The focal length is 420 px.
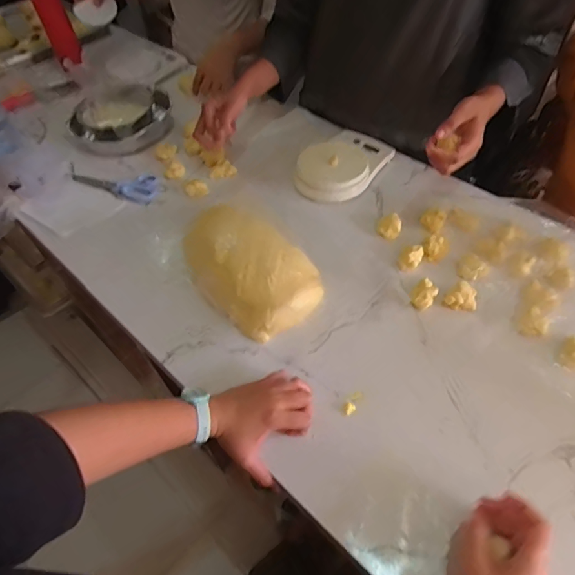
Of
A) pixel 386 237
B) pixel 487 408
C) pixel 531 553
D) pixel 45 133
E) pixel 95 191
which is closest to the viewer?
pixel 531 553

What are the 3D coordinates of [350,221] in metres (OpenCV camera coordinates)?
(0.107, -0.112, 0.715)

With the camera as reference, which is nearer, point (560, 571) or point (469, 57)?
point (560, 571)

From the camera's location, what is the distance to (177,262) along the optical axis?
66.7cm

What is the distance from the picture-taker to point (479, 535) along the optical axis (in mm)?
385

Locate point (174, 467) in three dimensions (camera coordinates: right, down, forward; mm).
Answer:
(-310, 495, 1149)

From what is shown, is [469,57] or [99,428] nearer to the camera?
[99,428]

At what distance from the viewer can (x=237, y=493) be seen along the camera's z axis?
1130 millimetres

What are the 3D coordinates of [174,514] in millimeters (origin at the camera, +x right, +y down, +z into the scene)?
(-306, 617, 1132)

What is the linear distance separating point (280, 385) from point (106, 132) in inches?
24.99

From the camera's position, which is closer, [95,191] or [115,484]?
[95,191]

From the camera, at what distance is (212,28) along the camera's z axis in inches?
40.59

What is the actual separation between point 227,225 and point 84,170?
0.450 metres

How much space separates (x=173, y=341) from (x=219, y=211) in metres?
0.211

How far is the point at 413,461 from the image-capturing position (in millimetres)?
491

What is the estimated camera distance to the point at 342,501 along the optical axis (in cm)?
47.6

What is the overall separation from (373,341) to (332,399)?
10.0 centimetres

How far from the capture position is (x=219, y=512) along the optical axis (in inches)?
44.14

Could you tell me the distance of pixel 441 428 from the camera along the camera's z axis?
505mm

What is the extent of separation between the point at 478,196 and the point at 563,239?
0.145 m

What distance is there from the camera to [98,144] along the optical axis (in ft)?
2.815

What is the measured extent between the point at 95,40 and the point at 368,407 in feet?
4.072

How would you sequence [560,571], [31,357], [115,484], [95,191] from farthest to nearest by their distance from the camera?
1. [31,357]
2. [115,484]
3. [95,191]
4. [560,571]
